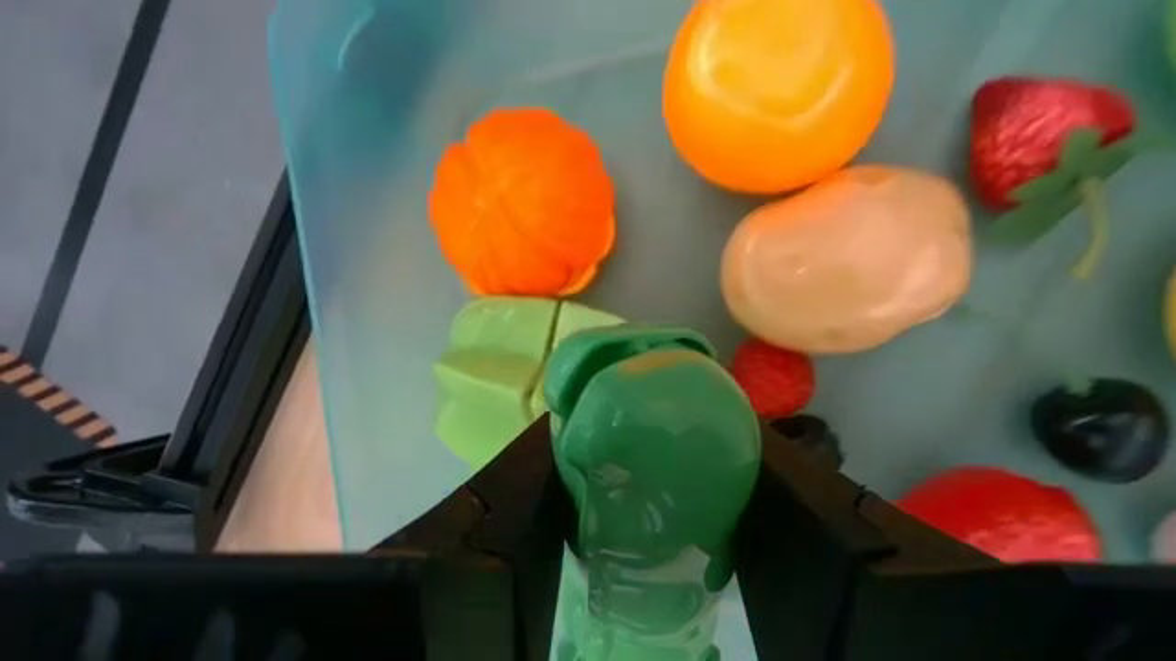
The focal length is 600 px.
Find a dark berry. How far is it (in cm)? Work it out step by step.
Pixel: (1101, 426)
Endpoints: (1099, 379), (1099, 480)
Span in pixels = 480 - 379 = 101 px
True span ≈ 2.4 cm
Distance = focal length * true span / span in pixels = 600 * 2.4 / 101 = 14.3 cm
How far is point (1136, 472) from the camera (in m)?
0.134
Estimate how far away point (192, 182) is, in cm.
126.5
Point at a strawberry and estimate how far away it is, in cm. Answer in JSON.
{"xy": [1039, 136], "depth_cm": 13.1}
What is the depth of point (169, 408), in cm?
129.5
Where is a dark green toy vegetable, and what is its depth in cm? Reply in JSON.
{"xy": [653, 432], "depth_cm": 7.4}
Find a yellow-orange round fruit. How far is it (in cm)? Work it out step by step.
Pixel: (776, 83)
Endpoints: (664, 97), (890, 97)
Span in pixels = 890 - 664 = 226 px
True span ≈ 5.0 cm
Distance = focal length * true span / span in pixels = 600 * 5.0 / 226 = 13.3 cm
